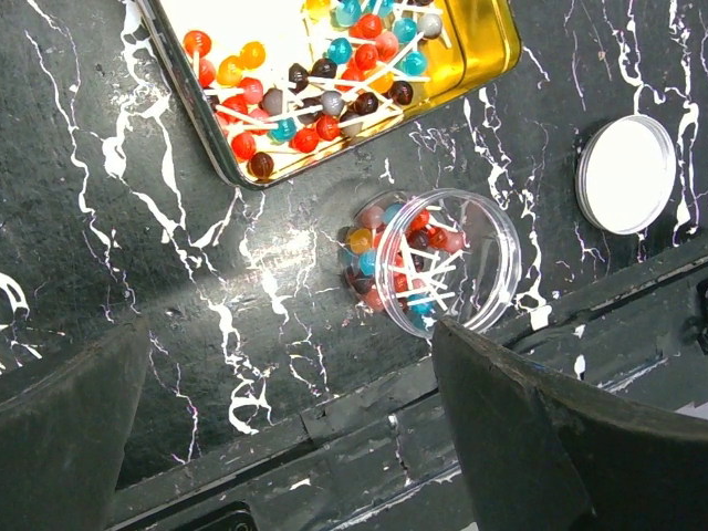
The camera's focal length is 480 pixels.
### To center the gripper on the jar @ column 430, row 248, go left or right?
right

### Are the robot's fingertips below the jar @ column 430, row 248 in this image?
yes

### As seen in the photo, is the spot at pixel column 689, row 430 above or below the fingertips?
below

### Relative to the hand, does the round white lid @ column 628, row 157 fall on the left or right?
right

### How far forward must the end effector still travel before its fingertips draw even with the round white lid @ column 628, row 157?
20.5cm

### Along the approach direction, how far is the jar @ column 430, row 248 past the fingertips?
12.6cm

